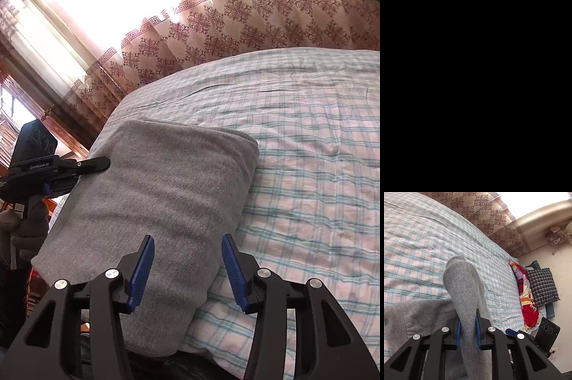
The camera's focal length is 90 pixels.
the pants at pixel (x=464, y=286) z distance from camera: 112 mm
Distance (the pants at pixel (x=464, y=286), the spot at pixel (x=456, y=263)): 35 mm
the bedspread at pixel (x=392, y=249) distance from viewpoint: 151 mm
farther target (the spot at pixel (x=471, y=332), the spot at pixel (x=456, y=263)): The spot at pixel (x=456, y=263)
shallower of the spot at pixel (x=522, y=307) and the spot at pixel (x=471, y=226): The spot at pixel (x=471, y=226)
